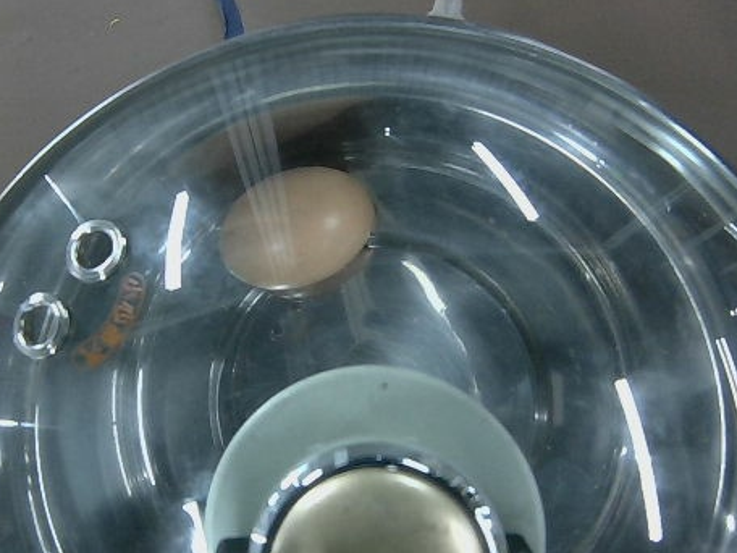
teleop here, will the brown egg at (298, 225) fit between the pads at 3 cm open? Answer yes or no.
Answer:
No
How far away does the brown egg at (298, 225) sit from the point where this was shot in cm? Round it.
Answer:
Close to 26 cm.
